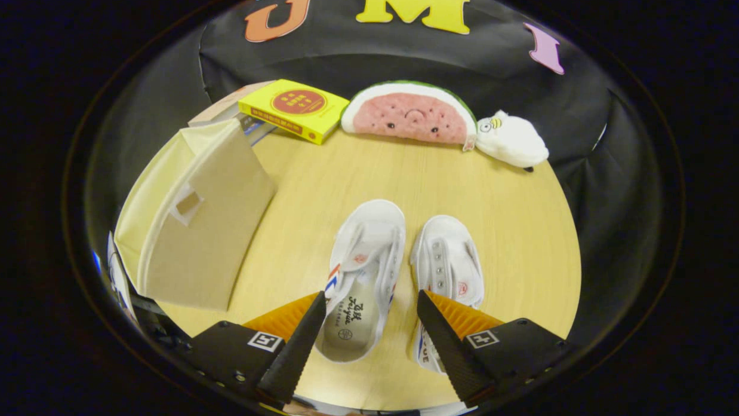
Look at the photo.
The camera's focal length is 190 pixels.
[request] How much further from the lens than pixel (242, 160) is pixel (487, 172)?
[reply] 16.5 centimeters
[request] Which has more distance from the camera: the yellow book at (293, 109) or the pale wooden table at (495, 218)?
[reply] the yellow book
[request] Please report the distance between the lens and pixel (246, 104).
[reply] 31.7 centimeters
